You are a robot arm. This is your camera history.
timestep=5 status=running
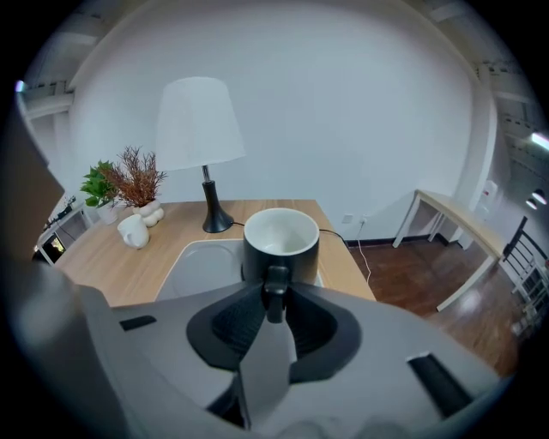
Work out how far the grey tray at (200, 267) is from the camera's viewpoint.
In this image, the depth of the grey tray at (200, 267) is roughly 24.9 centimetres.
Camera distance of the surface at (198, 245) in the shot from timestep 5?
Relative to the camera, the surface at (198, 245) in the shot from timestep 5 sits at a depth of 30.6 centimetres.
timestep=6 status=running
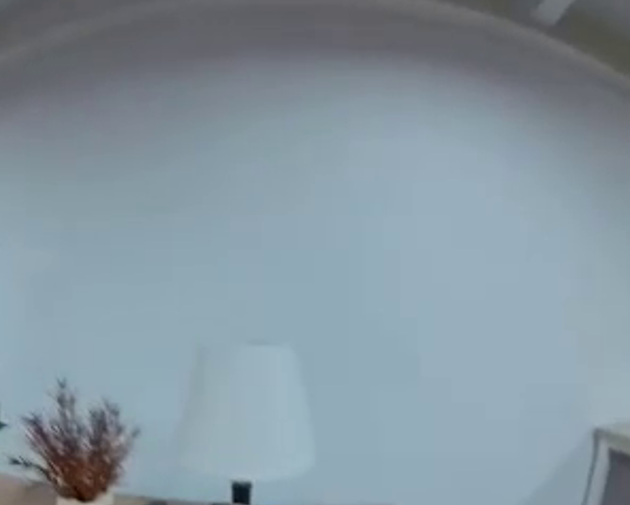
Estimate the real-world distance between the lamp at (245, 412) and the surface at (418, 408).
The actual distance between the lamp at (245, 412) and the surface at (418, 408) is close to 90.5 centimetres.
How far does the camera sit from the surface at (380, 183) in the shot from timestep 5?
The surface at (380, 183) in the shot from timestep 5 lies at roughly 88.0 centimetres from the camera.
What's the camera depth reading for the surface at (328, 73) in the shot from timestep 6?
Seen from the camera, the surface at (328, 73) in the shot from timestep 6 lies at a depth of 137.2 centimetres.
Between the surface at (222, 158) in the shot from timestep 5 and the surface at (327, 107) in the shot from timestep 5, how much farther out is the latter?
The surface at (327, 107) in the shot from timestep 5 is farther from the camera than the surface at (222, 158) in the shot from timestep 5 by 42.3 centimetres.
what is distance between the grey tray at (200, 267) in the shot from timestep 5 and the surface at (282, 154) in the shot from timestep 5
The estimated distance from the surface at (282, 154) in the shot from timestep 5 to the grey tray at (200, 267) in the shot from timestep 5 is 81.0 centimetres.
